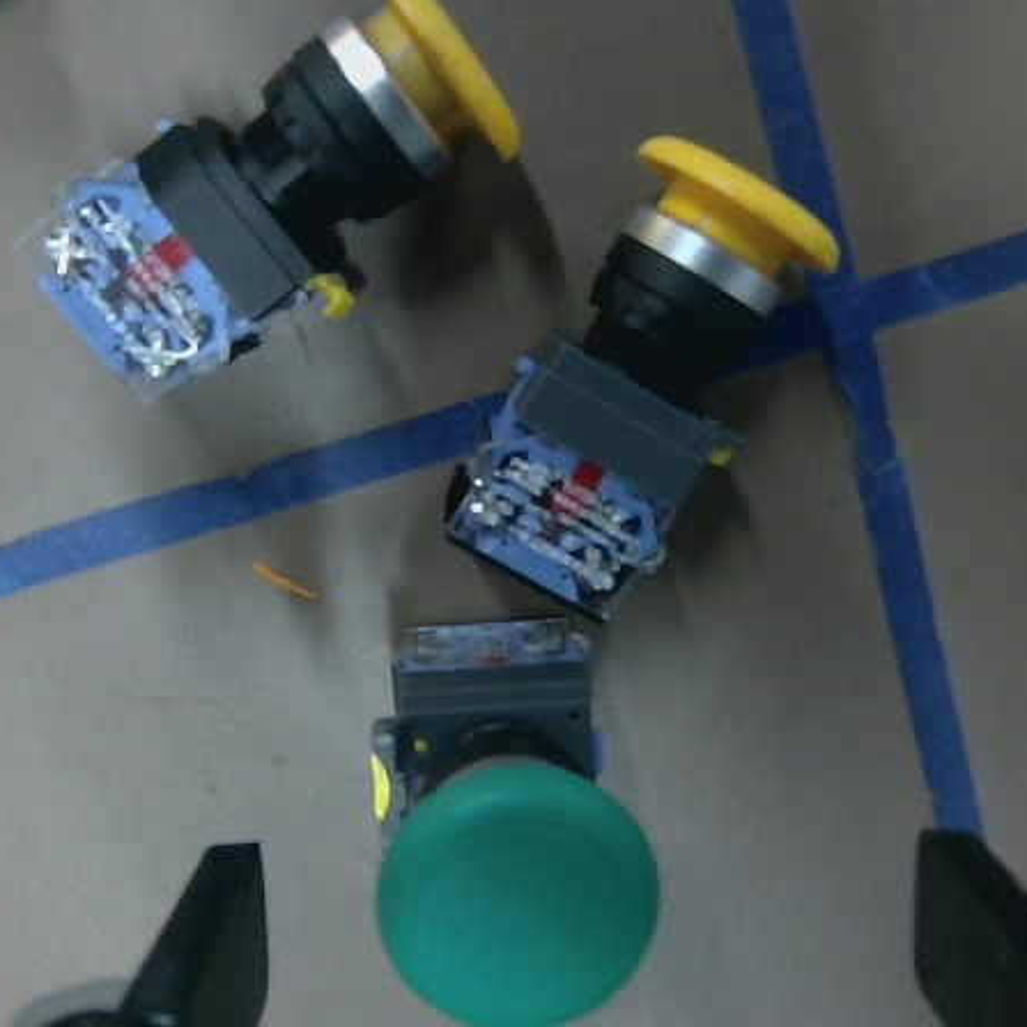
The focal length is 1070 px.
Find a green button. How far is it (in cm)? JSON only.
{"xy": [520, 887], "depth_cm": 14.1}
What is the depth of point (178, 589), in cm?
20.7
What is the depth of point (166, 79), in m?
0.190
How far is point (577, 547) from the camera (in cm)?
18.3
